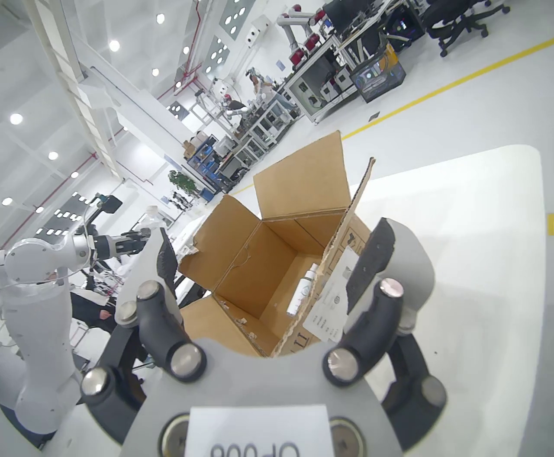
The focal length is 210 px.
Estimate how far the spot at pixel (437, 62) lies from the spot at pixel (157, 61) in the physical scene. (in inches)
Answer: 301.3 in
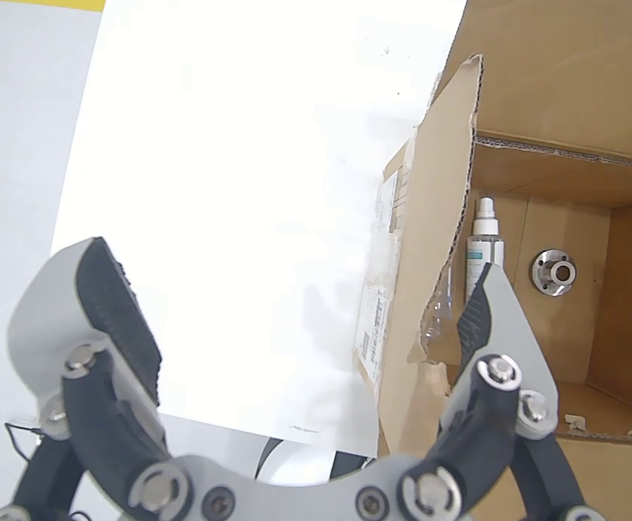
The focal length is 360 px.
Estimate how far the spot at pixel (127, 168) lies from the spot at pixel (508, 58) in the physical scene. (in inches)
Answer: 16.4 in
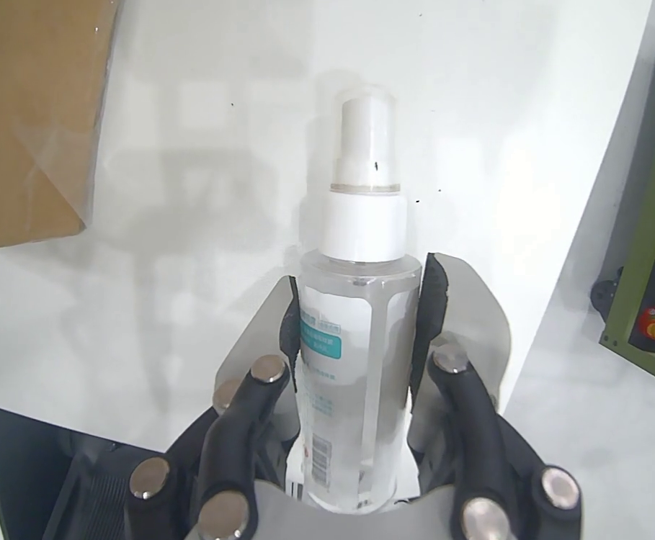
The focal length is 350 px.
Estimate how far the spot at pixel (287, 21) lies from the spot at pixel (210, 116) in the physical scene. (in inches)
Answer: 2.1 in
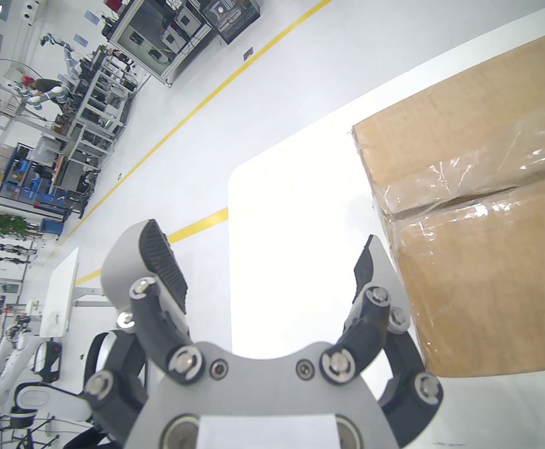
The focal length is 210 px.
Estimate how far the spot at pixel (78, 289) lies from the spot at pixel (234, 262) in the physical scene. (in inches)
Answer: 59.7 in
